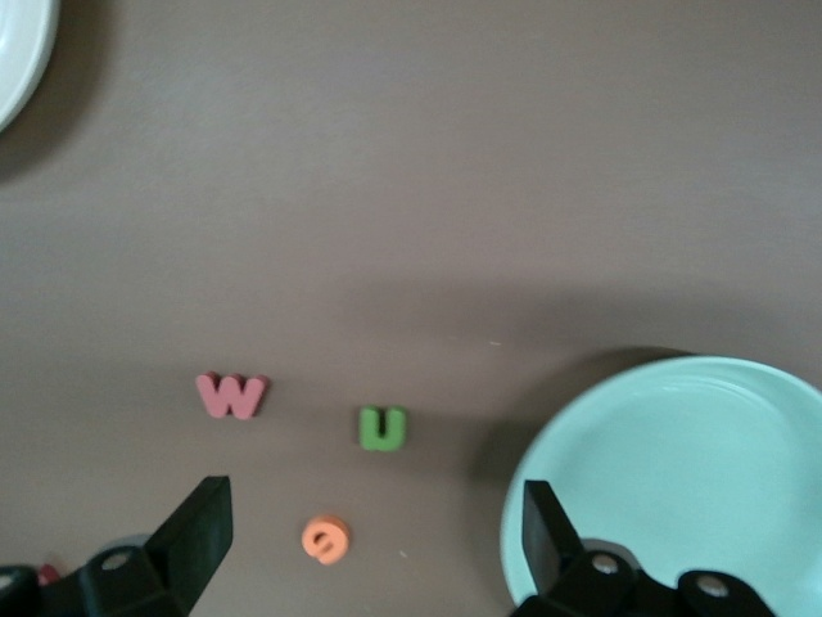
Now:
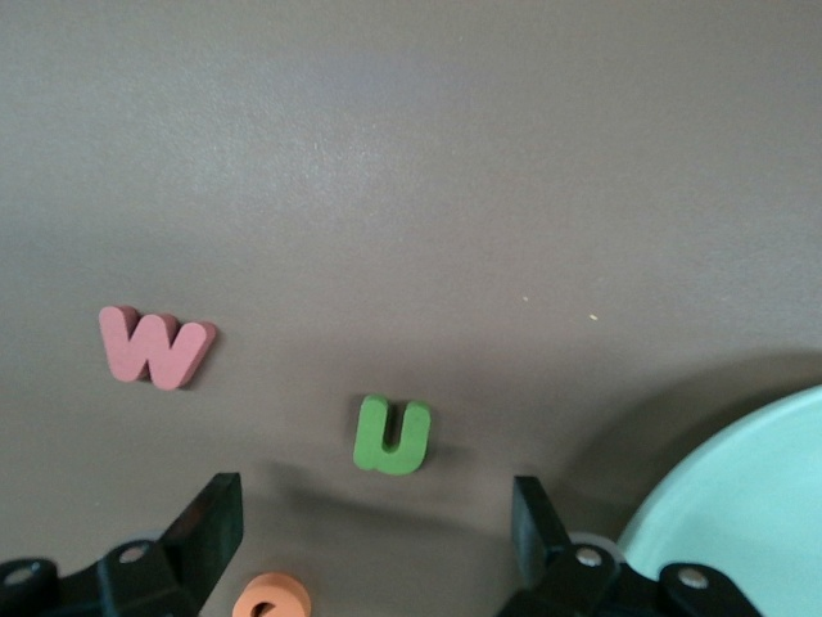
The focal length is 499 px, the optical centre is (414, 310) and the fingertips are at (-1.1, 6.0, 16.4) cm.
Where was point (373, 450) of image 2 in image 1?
[372, 438]
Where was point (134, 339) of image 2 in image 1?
[219, 393]
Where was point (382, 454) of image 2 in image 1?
[378, 440]
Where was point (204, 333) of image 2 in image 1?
[261, 383]
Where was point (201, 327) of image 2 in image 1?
[258, 380]
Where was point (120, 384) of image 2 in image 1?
[214, 420]
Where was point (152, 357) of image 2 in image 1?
[231, 402]
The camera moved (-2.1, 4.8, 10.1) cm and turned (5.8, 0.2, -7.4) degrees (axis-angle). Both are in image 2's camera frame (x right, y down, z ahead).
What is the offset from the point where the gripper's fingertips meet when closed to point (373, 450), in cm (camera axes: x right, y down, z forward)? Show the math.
Same point in image 1: (372, 438)
Lens distortion: small
Without the rotation = (372, 438) rotated by (-5.8, -0.2, 7.4) degrees = (349, 486)
Disparity in y = 486 - 450 = 36 px
Pixels from centre = 486 - 310 = 176 px
Depth = (focal length * move down - pixels from centre * move ahead) / disparity = (499 * 4.8 - 176 * 10.1) / 36 = (2395.2 - 1777.6) / 36 = 617.6 / 36 = 17.2 cm
Right of the camera = (x - centre x) * depth / focal length = (373 - 414) * 17.2 / 499 = -1.4 cm
Down from the camera = (y - centre y) * depth / focal length = (450 - 310) * 17.2 / 499 = 4.8 cm
Offset = (right, down, depth) - fingertips = (-1.4, 4.8, 17.2) - (-1.1, 6.0, 16.4) = (-0.3, -1.2, 0.8) cm
Between the fingers? maybe
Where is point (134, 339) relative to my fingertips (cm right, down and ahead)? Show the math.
Same point in image 1: (219, 393)
Lens distortion: small
Without the rotation = (219, 393) rotated by (-5.8, -0.2, 7.4) degrees = (201, 419)
Disparity in y = 419 - 339 = 80 px
Pixels from centre = 419 - 310 = 109 px
Depth = (focal length * move down - pixels from centre * move ahead) / disparity = (499 * 4.8 - 109 * 10.1) / 80 = (2395.2 - 1100.9) / 80 = 1294.3 / 80 = 16.2 cm
Right of the camera = (x - centre x) * depth / focal length = (134 - 414) * 16.2 / 499 = -9.1 cm
Down from the camera = (y - centre y) * depth / focal length = (339 - 310) * 16.2 / 499 = 0.9 cm
Offset = (right, down, depth) - fingertips = (-9.1, 0.9, 16.2) - (-1.1, 6.0, 16.4) = (-8.0, -5.1, -0.2) cm
Between the fingers? no
